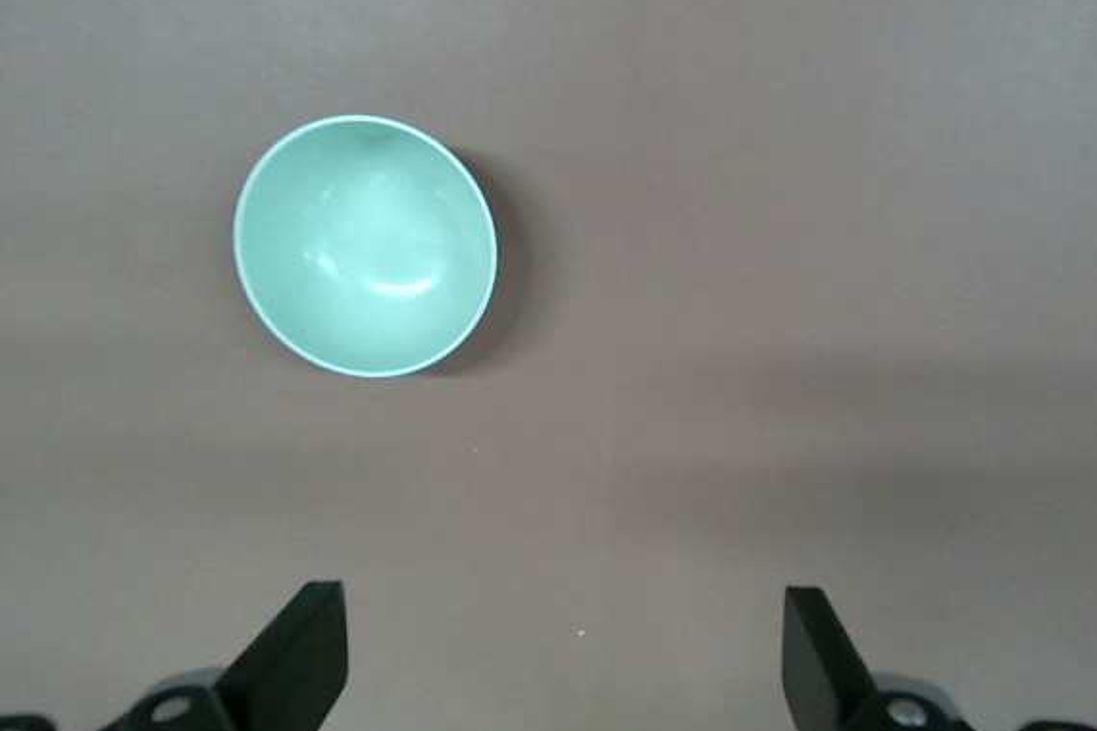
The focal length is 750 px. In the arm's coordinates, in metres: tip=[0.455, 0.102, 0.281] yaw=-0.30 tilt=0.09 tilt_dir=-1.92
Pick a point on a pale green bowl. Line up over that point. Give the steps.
Pale green bowl: at (366, 247)
Going straight down, the gripper lands at: (599, 333)
Gap right in the image ≈ -0.134 m
Gap up in the image ≈ 0.055 m
Image right, in the arm's axes = (cos(yaw), sin(yaw)) = (cos(-0.30), sin(-0.30)) = (0.955, -0.296)
Image up, in the arm's axes = (-sin(yaw), cos(yaw)) = (0.296, 0.955)
Move = gap right × image right + gap up × image up = -0.134 × (0.955, -0.296) + 0.055 × (0.296, 0.955) = (-0.112, 0.092) m
Goal = tip + move = (0.455, 0.102) + (-0.112, 0.092) = (0.343, 0.194) m
Distance to move = √((-0.112)² + 0.092²) = 0.145 m
Lined up already (within 0.02 m)? 0.145 ≥ 0.02, so no
